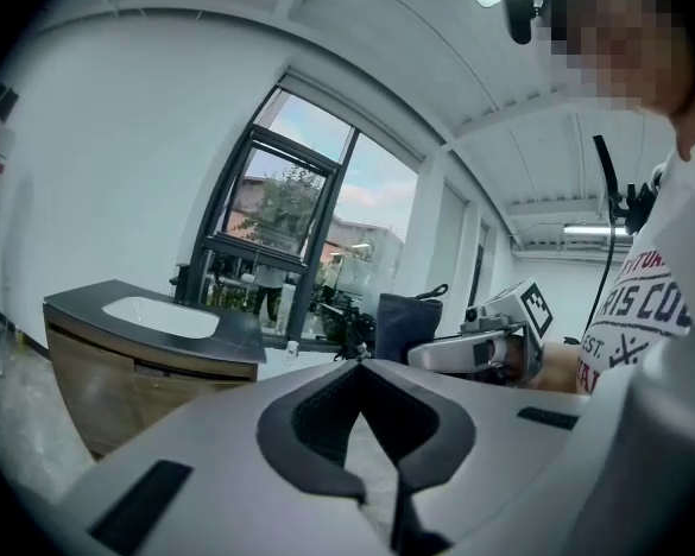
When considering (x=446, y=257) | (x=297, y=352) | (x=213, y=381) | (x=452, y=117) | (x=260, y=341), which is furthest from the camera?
(x=446, y=257)

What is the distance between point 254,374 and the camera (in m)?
0.522

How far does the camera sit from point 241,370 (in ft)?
1.643

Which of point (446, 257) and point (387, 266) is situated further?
point (446, 257)

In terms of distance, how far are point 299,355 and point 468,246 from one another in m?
2.367

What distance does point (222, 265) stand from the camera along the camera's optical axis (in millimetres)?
1166

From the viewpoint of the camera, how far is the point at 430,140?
4.871 feet

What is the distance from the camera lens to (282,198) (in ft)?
4.139

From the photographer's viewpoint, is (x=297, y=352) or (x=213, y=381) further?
(x=297, y=352)

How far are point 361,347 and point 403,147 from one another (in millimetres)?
2000

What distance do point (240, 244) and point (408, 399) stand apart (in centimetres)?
131.4

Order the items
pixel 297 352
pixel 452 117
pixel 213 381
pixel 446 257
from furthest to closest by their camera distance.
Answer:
pixel 446 257 > pixel 452 117 > pixel 297 352 > pixel 213 381

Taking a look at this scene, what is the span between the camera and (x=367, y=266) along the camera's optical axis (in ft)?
5.472

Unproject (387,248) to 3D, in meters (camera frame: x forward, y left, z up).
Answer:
(1.750, -0.403, 0.292)

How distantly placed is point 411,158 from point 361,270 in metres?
1.356

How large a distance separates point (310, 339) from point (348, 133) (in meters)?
1.939

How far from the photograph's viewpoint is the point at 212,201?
93.8 cm

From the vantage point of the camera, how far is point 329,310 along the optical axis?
5.103 ft

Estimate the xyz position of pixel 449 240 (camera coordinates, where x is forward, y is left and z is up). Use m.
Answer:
(2.063, -1.302, 0.477)

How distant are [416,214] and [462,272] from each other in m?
1.077

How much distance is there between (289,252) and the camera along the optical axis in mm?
1335

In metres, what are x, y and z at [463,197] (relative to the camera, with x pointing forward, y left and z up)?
(2.114, -1.634, 1.133)

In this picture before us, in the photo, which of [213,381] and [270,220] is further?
[270,220]
